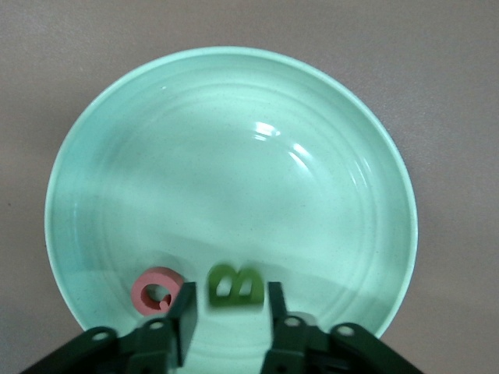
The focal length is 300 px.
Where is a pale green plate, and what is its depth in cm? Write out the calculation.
Pixel: (232, 155)
Opposite edges: (46, 210), (415, 210)
Apparent size = 415 - 46 = 369 px
True size ~ 19.3 cm
Distance = focal length * true size / apparent size = 300 * 19.3 / 369 = 15.7 cm
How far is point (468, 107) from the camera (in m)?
0.163
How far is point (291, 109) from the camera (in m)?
0.162
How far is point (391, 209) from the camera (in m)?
0.159
